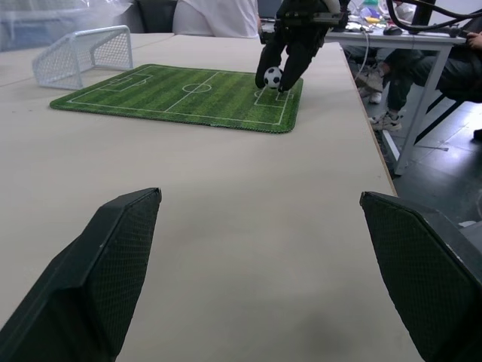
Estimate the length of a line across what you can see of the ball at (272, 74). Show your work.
Real size: about 2.1 cm
Endpoints: (272, 67), (272, 87)
Size in pixels = 87 - 67 = 20 px
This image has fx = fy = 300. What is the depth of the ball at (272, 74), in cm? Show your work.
Depth = focal length * real size / size in pixels = 300 * 2.1 / 20 = 31.5 cm
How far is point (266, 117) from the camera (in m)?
0.269
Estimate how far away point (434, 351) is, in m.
0.065
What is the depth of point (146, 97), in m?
0.308
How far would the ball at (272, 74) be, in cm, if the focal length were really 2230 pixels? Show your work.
Depth = focal length * real size / size in pixels = 2230 * 2.1 / 20 = 234.2 cm
